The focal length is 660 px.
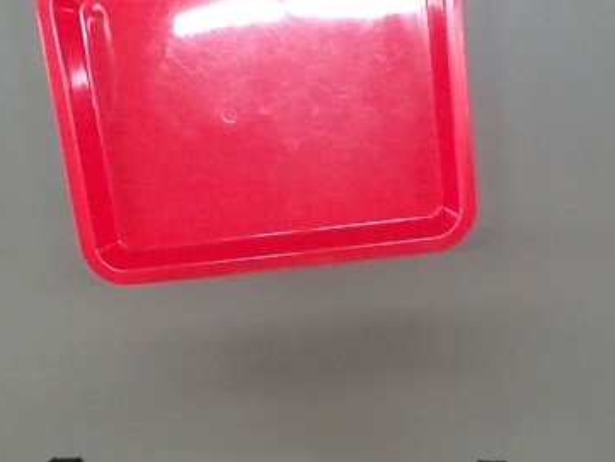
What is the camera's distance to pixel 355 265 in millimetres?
580

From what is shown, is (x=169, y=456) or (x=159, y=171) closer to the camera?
(x=159, y=171)

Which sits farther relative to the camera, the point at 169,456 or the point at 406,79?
the point at 169,456

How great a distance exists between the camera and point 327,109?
0.555m

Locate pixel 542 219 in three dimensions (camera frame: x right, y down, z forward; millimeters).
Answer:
(204, -10, 568)

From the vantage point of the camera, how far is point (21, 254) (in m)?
0.587

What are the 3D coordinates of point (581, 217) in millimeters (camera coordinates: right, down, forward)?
(238, -12, 566)

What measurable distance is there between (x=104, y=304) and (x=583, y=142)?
44.1cm

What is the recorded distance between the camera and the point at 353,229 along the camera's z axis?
57.1cm

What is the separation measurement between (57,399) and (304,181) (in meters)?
0.305

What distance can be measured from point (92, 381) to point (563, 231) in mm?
443

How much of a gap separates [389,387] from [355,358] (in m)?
0.042

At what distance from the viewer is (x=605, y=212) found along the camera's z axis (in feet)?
1.854

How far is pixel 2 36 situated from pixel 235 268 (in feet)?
0.896

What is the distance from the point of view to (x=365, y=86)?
550 millimetres

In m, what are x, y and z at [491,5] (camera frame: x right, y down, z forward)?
(0.151, -0.184, 0.534)

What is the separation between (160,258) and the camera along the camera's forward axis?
56.9 cm

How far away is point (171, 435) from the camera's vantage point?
0.617 meters

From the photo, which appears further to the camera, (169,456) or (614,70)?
(169,456)

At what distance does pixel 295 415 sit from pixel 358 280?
0.461 feet

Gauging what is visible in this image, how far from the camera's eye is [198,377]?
1.986ft
